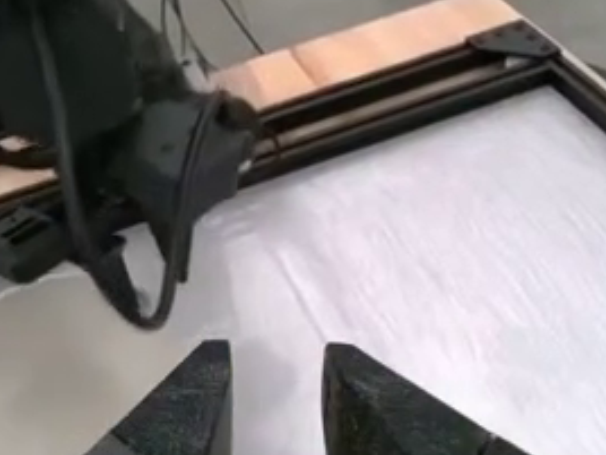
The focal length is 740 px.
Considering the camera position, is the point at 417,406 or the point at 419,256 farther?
the point at 419,256

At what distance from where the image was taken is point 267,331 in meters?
0.54

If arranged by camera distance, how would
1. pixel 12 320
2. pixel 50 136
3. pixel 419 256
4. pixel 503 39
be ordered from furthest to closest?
pixel 503 39 > pixel 419 256 > pixel 12 320 > pixel 50 136

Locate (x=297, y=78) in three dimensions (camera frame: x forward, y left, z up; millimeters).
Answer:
(722, 8, 144)

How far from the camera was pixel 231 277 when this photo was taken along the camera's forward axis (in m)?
0.57

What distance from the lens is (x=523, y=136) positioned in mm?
641

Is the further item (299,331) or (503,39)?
(503,39)

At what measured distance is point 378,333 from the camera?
52.7cm

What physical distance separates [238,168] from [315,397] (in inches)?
7.52

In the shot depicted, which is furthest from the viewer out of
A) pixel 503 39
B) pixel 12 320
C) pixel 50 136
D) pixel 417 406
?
pixel 503 39

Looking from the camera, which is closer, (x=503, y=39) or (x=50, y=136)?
(x=50, y=136)

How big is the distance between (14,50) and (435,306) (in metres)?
0.35

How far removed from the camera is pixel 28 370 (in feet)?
1.53

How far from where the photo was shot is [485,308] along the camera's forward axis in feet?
1.75

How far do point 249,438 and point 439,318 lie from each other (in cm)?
15.9

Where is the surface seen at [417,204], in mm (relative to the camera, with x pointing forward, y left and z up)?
(601, -88, 18)

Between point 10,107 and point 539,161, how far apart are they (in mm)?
444

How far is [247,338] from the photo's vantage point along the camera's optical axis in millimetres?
532

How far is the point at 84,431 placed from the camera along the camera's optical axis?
1.539ft

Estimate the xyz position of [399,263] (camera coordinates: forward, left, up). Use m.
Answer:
(0.565, -0.070, -0.028)

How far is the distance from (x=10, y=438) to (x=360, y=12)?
2.10 metres

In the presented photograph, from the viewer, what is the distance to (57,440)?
45.3 centimetres

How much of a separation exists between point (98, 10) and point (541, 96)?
18.98 inches
